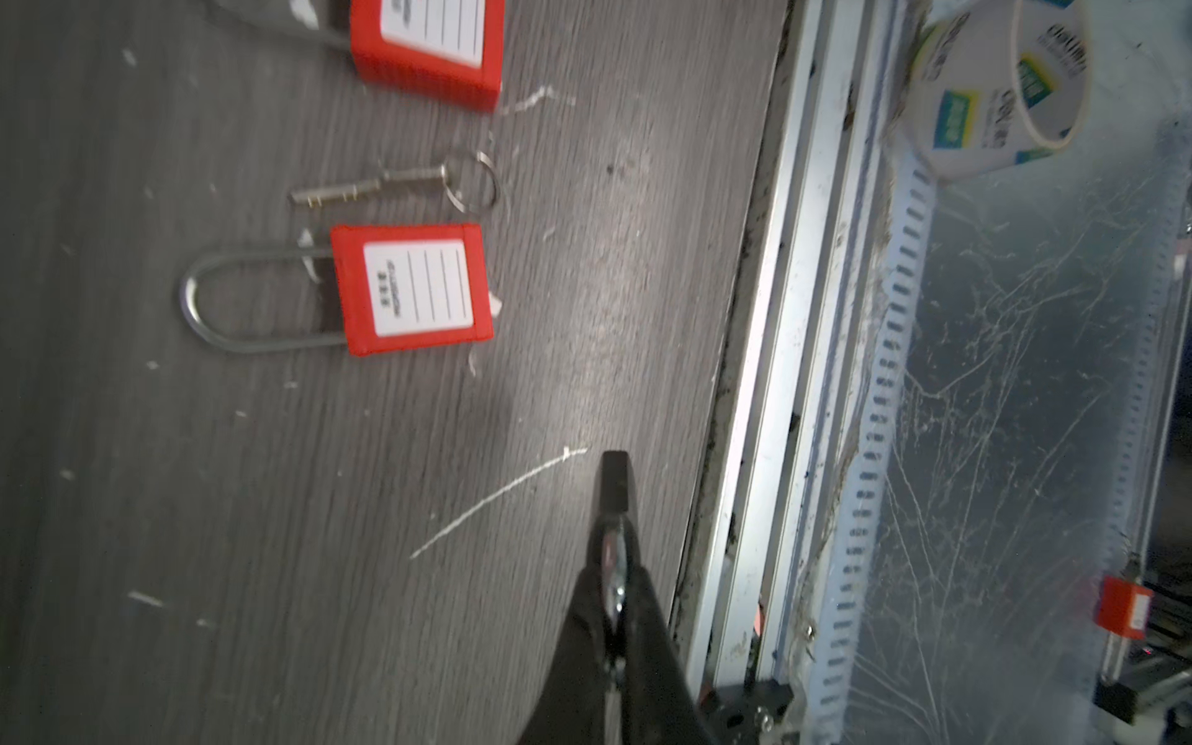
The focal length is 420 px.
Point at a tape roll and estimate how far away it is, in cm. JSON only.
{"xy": [999, 89], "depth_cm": 20.8}
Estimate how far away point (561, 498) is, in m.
0.18
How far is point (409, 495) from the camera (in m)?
0.16
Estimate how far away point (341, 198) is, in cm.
14.4
